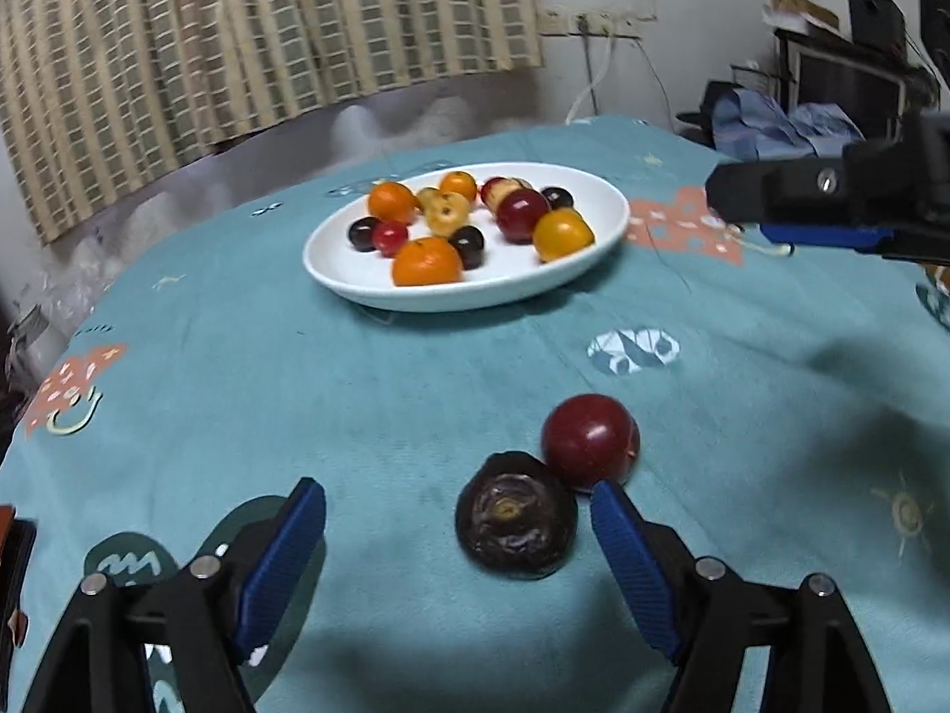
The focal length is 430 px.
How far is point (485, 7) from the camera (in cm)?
73.4
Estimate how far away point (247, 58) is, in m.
0.626
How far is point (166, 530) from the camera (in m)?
0.169
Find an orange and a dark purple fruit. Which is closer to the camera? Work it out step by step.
Orange: at (431, 260), depth ≈ 25.2 cm
Dark purple fruit: at (516, 515), depth ≈ 14.0 cm
Compare the depths: 14.0 < 25.2
Answer: dark purple fruit
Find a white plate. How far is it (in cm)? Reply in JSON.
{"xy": [603, 203], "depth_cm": 31.7}
